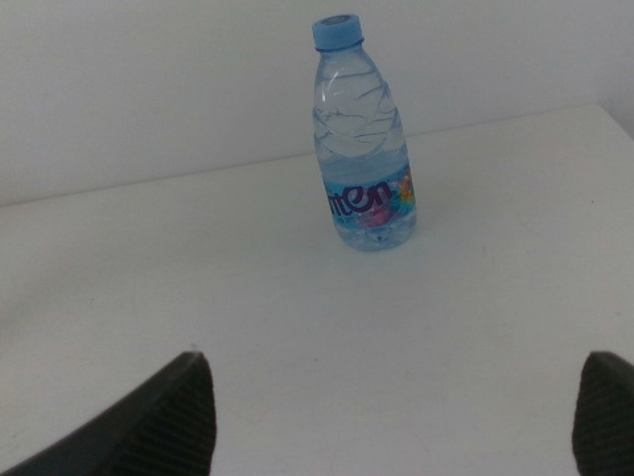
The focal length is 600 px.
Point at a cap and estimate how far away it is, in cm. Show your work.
Position in the image: (338, 33)
Endpoints: (313, 37), (360, 27)
Size in the image = √((360 − 313)² + (37 − 27)²) = 48 px
Physical size ≈ 3.1 cm
Distance from the camera = focal length × physical size ÷ size in the image = 600 × 3.1 ÷ 48 = 38.8 cm
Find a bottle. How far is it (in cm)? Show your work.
Position in the image: (358, 134)
Endpoints: (315, 142), (400, 123)
Size in the image = √((400 − 315)² + (142 − 123)²) = 87 px
Physical size ≈ 6.2 cm
Distance from the camera = focal length × physical size ÷ size in the image = 600 × 6.2 ÷ 87 = 42.8 cm
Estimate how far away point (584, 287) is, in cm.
38.4
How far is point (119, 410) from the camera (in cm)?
9.1
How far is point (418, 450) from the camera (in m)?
0.30
